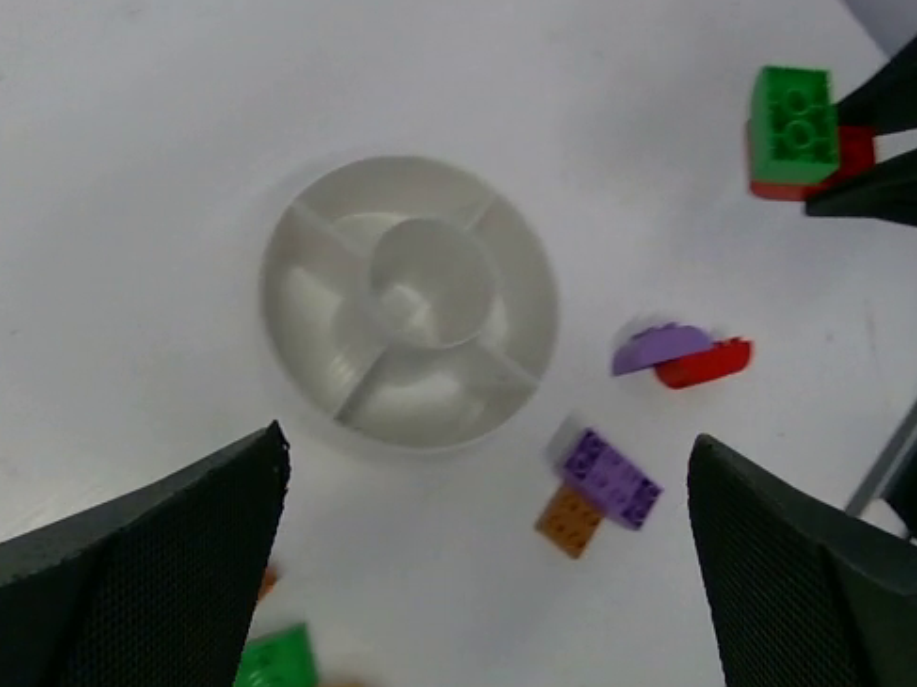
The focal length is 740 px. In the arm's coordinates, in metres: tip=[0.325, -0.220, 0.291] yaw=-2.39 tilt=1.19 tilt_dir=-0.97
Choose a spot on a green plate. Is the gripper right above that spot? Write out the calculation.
Green plate: at (272, 671)
Where the gripper would land: (320, 518)
Gap right in the picture ~ -0.019 m
Gap up in the picture ~ -0.075 m
Picture right, in the arm's axes = (cos(yaw), sin(yaw)) = (cos(-2.39), sin(-2.39)) = (-0.731, -0.683)
Picture up, in the arm's axes = (-sin(yaw), cos(yaw)) = (0.683, -0.731)
Move = gap right * picture right + gap up * picture up = -0.019 * (-0.731, -0.683) + (-0.075) * (0.683, -0.731) = (-0.037, 0.068) m
Goal = tip + move = (0.325, -0.220) + (-0.037, 0.068) = (0.288, -0.152) m
Distance to move = sqrt((-0.037)**2 + 0.068**2) = 0.077 m
Lined up (within 0.02 m)? 0.077 >= 0.02, so no
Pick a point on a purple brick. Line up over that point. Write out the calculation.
Purple brick: at (612, 479)
Where the gripper would land: (320, 518)
Gap right in the picture ~ 0.166 m
Gap up in the picture ~ 0.028 m
Picture right, in the arm's axes = (cos(yaw), sin(yaw)) = (cos(-2.39), sin(-2.39)) = (-0.731, -0.683)
Picture up, in the arm's axes = (-sin(yaw), cos(yaw)) = (0.683, -0.731)
Move = gap right * picture right + gap up * picture up = 0.166 * (-0.731, -0.683) + 0.028 * (0.683, -0.731) = (-0.102, -0.134) m
Goal = tip + move = (0.325, -0.220) + (-0.102, -0.134) = (0.223, -0.354) m
Distance to move = sqrt((-0.102)**2 + (-0.134)**2) = 0.168 m
Lined up already (within 0.02 m)? 0.168 >= 0.02, so no
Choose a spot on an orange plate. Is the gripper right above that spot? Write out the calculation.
Orange plate: at (569, 518)
Where the gripper would land: (320, 518)
Gap right in the picture ~ 0.147 m
Gap up in the picture ~ 0.005 m
Picture right, in the arm's axes = (cos(yaw), sin(yaw)) = (cos(-2.39), sin(-2.39)) = (-0.731, -0.683)
Picture up, in the arm's axes = (-sin(yaw), cos(yaw)) = (0.683, -0.731)
Move = gap right * picture right + gap up * picture up = 0.147 * (-0.731, -0.683) + 0.005 * (0.683, -0.731) = (-0.104, -0.104) m
Goal = tip + move = (0.325, -0.220) + (-0.104, -0.104) = (0.221, -0.324) m
Distance to move = sqrt((-0.104)**2 + (-0.104)**2) = 0.147 m
Lined up (within 0.02 m)? 0.147 >= 0.02, so no
